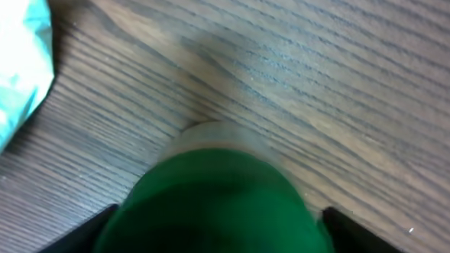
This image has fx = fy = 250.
Measured sideways from the fingers, the position of the green-lidded jar at pixel (212, 211) is 4 mm to the left.
To line the gripper up with the green-lidded jar at pixel (212, 211) in its own frame, it must move 25 mm up.
The distance between the lens and the green-lidded jar at pixel (212, 211) is 63 mm.
